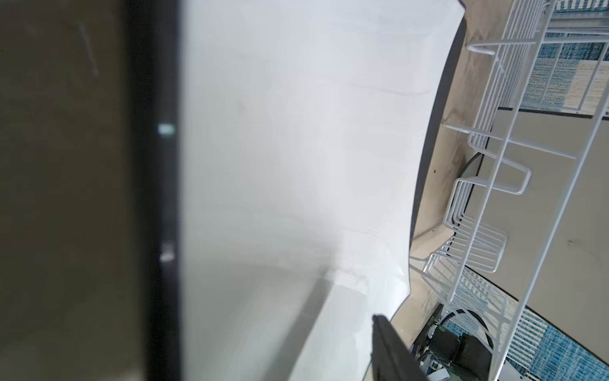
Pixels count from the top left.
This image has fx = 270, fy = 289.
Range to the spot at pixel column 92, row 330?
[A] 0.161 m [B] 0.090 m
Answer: B
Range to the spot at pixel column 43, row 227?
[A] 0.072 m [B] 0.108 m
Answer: A
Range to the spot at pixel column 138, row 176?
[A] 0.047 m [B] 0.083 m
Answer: B
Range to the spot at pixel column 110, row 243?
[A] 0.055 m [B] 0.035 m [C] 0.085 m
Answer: C
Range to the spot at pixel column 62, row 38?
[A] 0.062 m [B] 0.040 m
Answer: A
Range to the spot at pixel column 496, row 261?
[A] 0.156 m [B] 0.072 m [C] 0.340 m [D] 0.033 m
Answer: C
